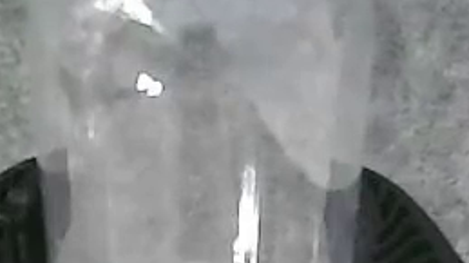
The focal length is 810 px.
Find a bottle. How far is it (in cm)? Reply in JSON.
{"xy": [203, 40], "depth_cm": 12.4}
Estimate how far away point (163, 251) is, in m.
0.138
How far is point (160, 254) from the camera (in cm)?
13.8
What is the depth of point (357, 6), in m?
0.128
